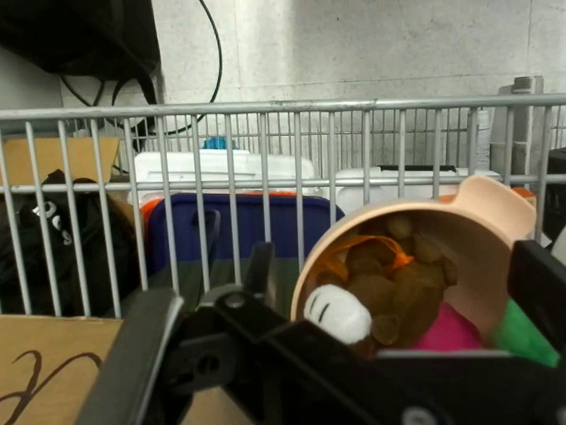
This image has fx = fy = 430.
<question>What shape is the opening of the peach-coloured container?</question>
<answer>Its opening is round.</answer>
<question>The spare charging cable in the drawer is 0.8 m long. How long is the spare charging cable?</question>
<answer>0.8 m</answer>
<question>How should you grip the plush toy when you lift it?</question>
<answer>Close your fingers gently around its soft body and lift it slowly so it doesn't snag.</answer>
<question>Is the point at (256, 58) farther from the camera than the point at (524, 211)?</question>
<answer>Yes</answer>
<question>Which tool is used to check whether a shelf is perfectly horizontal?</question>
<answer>A spirit level</answer>
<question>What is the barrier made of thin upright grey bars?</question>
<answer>A metal wire fence</answer>
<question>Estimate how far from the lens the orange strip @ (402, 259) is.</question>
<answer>Approx. 21.4 centimeters</answer>
